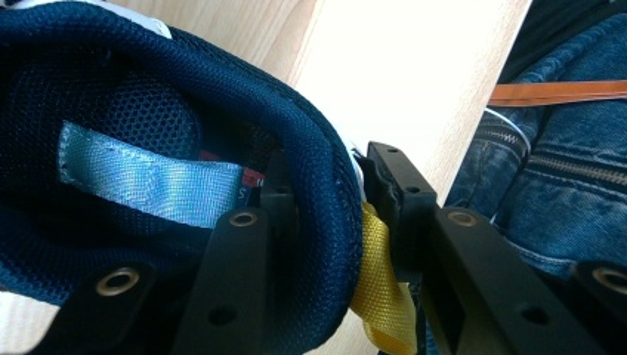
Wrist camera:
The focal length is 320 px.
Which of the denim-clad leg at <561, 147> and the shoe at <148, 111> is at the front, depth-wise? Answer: Closer: the shoe
